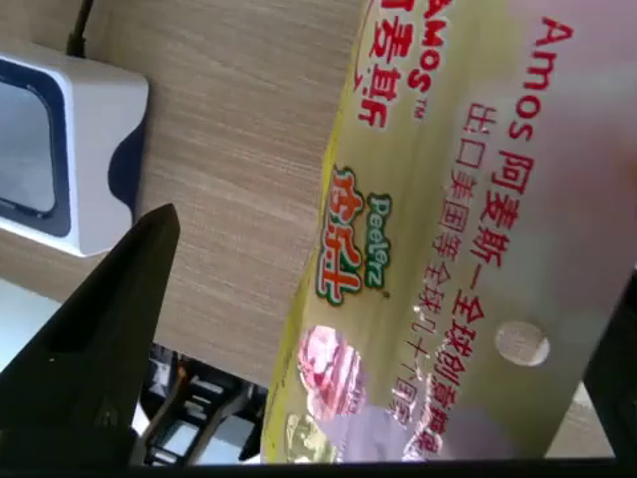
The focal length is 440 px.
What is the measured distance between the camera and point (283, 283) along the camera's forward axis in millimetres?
280

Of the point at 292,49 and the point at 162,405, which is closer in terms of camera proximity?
the point at 292,49

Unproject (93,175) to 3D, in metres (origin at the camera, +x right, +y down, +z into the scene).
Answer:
(-0.123, -0.035, 0.235)

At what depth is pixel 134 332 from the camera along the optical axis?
9.3cm

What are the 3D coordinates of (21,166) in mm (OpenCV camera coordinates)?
(-159, -39, 228)

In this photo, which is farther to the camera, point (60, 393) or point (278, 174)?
point (278, 174)

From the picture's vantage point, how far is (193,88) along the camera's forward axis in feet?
0.84

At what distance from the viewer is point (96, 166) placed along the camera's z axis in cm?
23.4

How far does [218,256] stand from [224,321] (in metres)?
0.05

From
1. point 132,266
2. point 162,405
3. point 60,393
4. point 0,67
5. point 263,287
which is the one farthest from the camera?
point 162,405

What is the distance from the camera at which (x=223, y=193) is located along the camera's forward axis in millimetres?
271

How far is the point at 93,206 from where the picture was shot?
0.24 meters

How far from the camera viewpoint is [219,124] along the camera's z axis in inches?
10.19

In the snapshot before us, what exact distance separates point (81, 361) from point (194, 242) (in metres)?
0.22

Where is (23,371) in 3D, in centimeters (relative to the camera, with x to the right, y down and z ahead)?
(-5.0, 2.2, 7.2)

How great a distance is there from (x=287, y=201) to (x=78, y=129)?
0.12 m

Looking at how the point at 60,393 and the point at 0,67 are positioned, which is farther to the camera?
the point at 0,67

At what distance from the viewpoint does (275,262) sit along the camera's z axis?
0.28 meters

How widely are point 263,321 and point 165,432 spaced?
710mm

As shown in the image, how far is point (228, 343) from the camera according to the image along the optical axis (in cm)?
30.4

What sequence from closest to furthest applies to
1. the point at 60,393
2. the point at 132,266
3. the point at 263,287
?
the point at 60,393, the point at 132,266, the point at 263,287

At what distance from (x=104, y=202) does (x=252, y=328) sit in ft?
0.41

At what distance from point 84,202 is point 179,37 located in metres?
0.11
